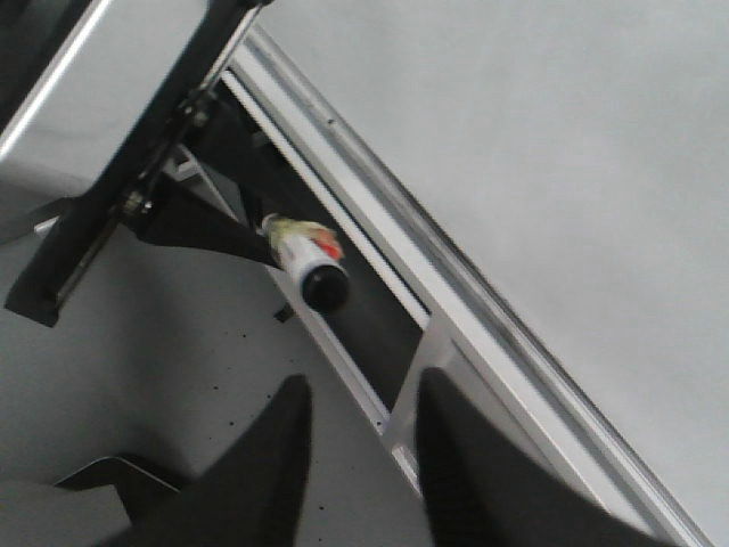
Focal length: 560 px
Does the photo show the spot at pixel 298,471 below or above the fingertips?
Below
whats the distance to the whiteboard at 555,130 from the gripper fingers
Roughly 12.5 centimeters
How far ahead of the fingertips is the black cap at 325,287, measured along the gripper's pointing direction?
Roughly 6.5 centimeters
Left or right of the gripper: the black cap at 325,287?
Left
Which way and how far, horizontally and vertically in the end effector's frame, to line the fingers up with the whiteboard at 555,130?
6.5 centimeters to the right, 4.5 centimeters up
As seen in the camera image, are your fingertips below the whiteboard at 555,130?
Yes
